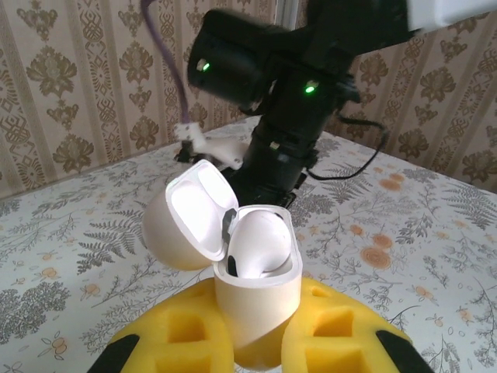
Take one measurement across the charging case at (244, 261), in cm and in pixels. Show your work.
Actual size: about 4.2 cm
Edges: (175, 177), (289, 317)
Size in the image = sqrt((289 - 175)^2 + (317 - 177)^2) = 181 px
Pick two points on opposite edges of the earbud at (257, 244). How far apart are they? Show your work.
Actual size: about 1.4 cm
Edges: (229, 244), (290, 244)
Size in the image = 290 - 229 = 61 px
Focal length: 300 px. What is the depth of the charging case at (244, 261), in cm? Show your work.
Depth = focal length * actual size / size in the image = 300 * 4.2 / 181 = 7.0 cm
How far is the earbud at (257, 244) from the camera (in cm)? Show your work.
Depth = focal length * actual size / size in the image = 300 * 1.4 / 61 = 6.9 cm
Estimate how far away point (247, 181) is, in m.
0.28
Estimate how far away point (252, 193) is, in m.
0.27
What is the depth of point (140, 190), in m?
0.49
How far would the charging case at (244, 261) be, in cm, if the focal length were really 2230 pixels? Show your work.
Depth = focal length * actual size / size in the image = 2230 * 4.2 / 181 = 51.7 cm
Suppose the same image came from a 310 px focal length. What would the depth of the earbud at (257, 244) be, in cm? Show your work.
Depth = focal length * actual size / size in the image = 310 * 1.4 / 61 = 7.1 cm
